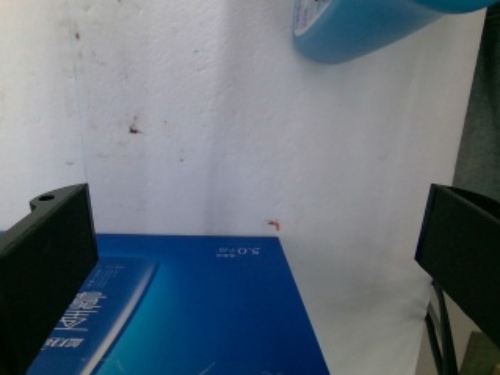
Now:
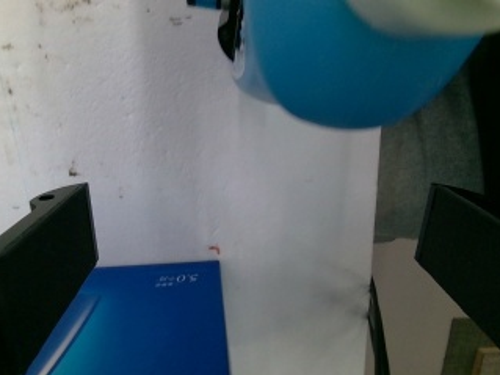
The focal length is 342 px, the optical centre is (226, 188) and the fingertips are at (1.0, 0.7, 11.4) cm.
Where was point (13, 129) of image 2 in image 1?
[76, 77]
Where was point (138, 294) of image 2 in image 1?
[198, 266]
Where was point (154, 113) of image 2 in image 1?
[227, 71]
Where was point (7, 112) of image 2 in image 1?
[71, 58]
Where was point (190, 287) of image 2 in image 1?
[253, 262]
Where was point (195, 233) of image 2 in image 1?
[255, 205]
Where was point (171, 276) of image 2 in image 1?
[231, 248]
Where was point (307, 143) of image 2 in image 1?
[384, 114]
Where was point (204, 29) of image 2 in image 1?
out of view
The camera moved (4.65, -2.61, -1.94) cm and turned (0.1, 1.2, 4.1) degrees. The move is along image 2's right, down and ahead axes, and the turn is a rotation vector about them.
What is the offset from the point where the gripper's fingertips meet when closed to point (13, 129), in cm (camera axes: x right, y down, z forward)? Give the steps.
Match in image 1: (76, 77)
Lens distortion: small
With the camera's turn undone = (76, 77) rotated by (-0.1, -1.2, -4.1) degrees = (60, 88)
Parallax in x = 60 - 13 = 47 px
Pixels from centre = 60 - 226 = -166 px
Depth = (focal length × move right - pixels from centre × move ahead) / parallax = (342 × 4.65 - (-166) × (-1.94)) / 47 = (1590.3 - 322.04) / 47 = 1268.26 / 47 = 27.0 cm
Right of the camera ≈ -17.0 cm
Down from the camera ≈ -4.7 cm
From the fingertips = (right, down, depth) - fingertips = (-17.0, -4.7, 27.0) - (1.0, 0.7, 11.4) = (-18.0, -5.4, 15.6) cm
Between the fingers? no
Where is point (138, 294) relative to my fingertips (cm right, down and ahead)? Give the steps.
Match in image 1: (198, 266)
Lens distortion: small
With the camera's turn undone = (198, 266) rotated by (-0.1, -1.2, -4.1) degrees = (196, 269)
Parallax in x = 196 - 138 = 58 px
Pixels from centre = 196 - 226 = -30 px
Depth = (focal length × move right - pixels from centre × move ahead) / parallax = (342 × 4.65 - (-30) × (-1.94)) / 58 = (1590.3 - 58.2) / 58 = 1532.1 / 58 = 26.4 cm
Right of the camera = (x - centre x) × depth / focal length = (138 - 226) × 26.4 / 342 = -6.8 cm
Down from the camera = (y - centre y) × depth / focal length = (294 - 188) × 26.4 / 342 = 8.2 cm
From the fingertips = (right, down, depth) - fingertips = (-6.8, 8.2, 26.4) - (1.0, 0.7, 11.4) = (-7.8, 7.5, 15.0) cm
Between the fingers? no
